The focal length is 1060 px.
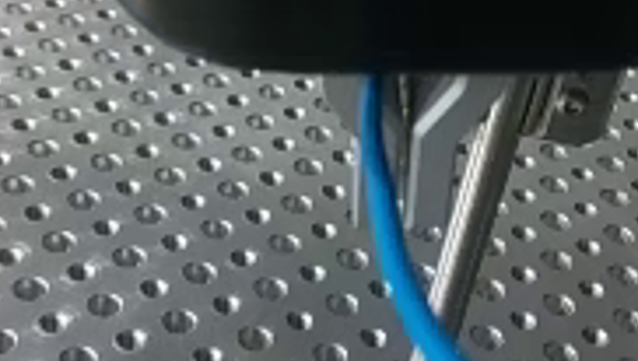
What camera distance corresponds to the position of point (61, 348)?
26.2cm

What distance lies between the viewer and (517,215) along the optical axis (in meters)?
0.335

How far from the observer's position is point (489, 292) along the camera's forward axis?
310mm

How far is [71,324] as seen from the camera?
0.270m

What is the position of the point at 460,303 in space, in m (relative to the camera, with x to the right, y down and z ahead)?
(0.027, 0.023, 0.201)

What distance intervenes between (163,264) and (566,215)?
0.428 feet

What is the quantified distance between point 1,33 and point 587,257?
21.7 cm

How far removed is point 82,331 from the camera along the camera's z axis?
268 millimetres

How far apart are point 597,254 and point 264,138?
112 millimetres

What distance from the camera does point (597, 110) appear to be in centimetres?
16.9

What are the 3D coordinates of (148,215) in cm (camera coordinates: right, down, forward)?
(-5.0, 1.0, 31.3)

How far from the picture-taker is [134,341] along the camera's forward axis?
0.886 ft

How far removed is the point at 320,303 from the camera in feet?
0.947

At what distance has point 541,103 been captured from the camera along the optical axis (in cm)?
16.4

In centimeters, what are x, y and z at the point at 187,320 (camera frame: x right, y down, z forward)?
(-3.4, 3.7, 27.9)

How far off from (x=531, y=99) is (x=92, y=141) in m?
0.202
